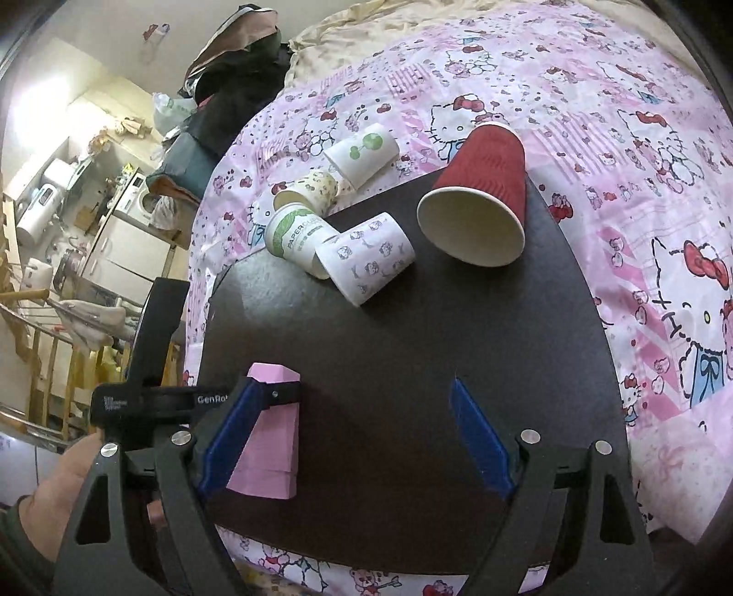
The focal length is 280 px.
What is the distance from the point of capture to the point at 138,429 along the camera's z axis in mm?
119

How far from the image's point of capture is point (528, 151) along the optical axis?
22.8 centimetres

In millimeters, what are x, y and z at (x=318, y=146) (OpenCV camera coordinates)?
(-70, -300, 473)

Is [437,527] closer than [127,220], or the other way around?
[437,527]

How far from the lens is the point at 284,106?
609mm

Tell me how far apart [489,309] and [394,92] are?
1.432ft

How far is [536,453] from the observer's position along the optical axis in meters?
0.061

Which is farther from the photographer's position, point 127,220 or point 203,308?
point 127,220

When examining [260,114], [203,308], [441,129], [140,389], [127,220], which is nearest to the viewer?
[140,389]

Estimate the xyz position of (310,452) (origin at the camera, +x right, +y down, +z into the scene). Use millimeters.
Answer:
(-43, 144, 246)

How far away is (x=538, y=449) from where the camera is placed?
62 mm

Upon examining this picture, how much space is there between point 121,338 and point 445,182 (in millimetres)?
1752

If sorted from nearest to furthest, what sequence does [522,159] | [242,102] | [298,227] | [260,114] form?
[522,159], [298,227], [260,114], [242,102]

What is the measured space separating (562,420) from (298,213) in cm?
31.8

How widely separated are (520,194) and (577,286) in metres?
0.086

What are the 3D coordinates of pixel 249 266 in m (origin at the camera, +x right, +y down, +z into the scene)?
(-0.163, -0.060, 0.417)

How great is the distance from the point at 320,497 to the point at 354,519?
4.2 cm

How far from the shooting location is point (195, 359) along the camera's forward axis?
0.411 m

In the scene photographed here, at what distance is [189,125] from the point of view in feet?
1.909

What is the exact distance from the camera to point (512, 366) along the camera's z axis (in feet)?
0.607

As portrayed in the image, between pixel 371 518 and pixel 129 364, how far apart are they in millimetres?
220

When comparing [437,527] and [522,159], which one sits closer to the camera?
[437,527]

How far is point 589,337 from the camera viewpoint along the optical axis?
0.156 m
